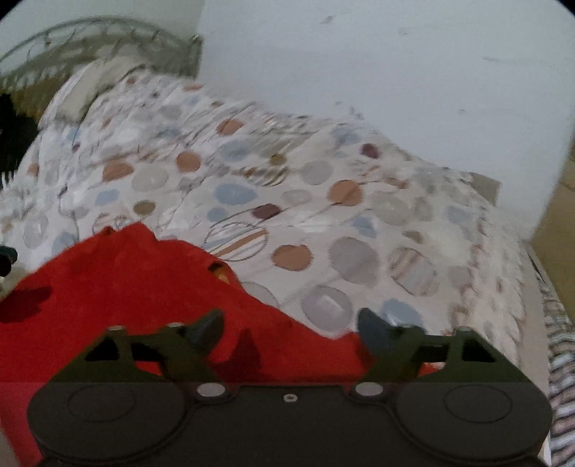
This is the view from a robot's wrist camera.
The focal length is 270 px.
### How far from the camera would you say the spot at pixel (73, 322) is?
roughly 6.8 inches

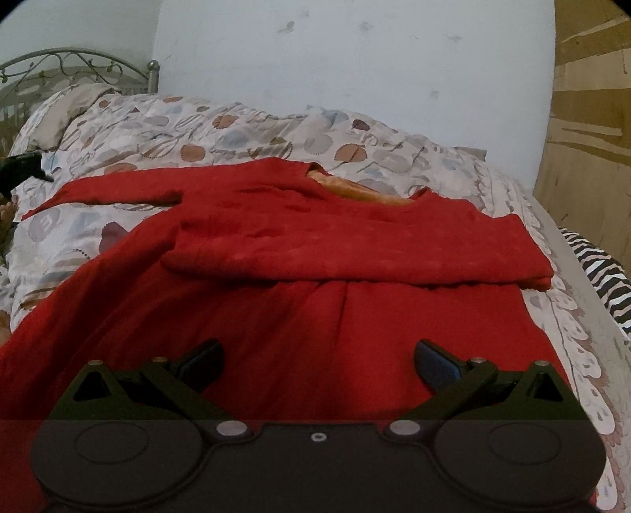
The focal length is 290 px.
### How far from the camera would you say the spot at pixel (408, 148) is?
roughly 22.1 inches

